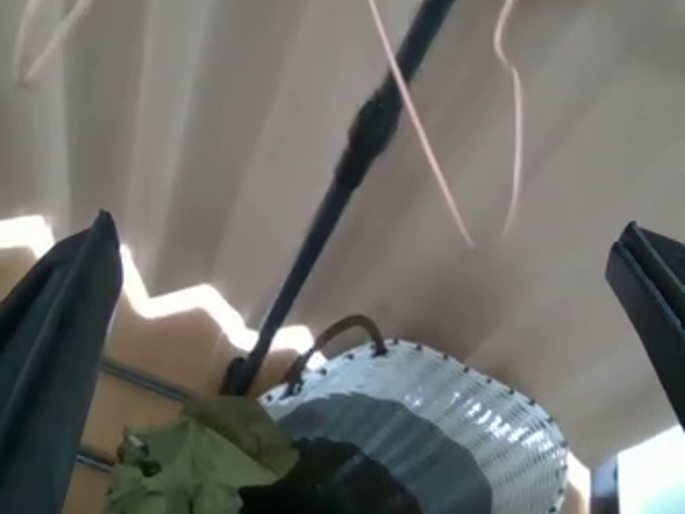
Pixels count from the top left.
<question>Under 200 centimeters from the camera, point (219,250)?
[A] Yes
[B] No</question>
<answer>A</answer>
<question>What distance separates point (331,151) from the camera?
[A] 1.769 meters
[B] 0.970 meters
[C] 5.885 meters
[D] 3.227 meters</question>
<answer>B</answer>
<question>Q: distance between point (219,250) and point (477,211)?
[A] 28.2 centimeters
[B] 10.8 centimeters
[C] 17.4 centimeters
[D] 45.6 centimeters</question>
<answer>D</answer>
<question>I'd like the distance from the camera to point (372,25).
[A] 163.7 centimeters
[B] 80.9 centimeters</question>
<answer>B</answer>
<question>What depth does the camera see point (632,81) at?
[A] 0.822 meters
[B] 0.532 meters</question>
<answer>A</answer>
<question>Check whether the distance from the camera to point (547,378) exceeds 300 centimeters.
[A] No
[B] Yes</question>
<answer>A</answer>
